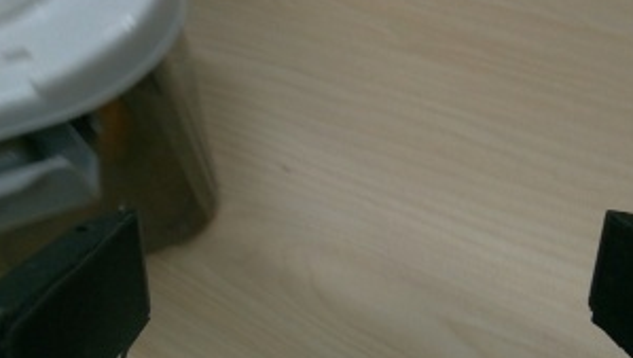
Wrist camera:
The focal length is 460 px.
- the spot at pixel <286, 151> depth estimate: 26.8 centimetres
- less depth (the spot at pixel <500, 140> vs the box at <15, 77>): the box at <15, 77>
- larger camera distance the spot at pixel <246, 147> or the spot at pixel <564, 344>: the spot at pixel <246, 147>
